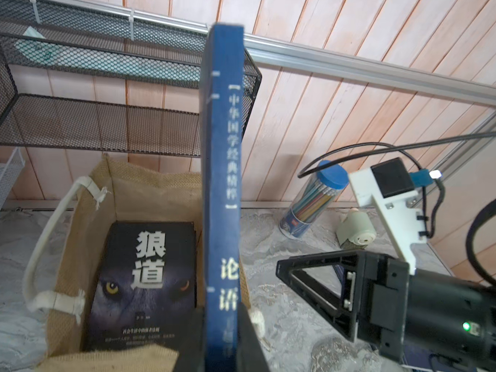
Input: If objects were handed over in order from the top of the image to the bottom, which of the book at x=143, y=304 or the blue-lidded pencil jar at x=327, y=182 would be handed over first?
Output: the blue-lidded pencil jar
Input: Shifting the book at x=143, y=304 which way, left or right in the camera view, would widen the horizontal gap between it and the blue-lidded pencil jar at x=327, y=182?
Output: left
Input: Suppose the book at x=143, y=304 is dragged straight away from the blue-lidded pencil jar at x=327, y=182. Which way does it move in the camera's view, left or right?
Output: left
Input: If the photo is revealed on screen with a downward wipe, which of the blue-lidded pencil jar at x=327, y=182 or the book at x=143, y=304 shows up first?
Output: the blue-lidded pencil jar
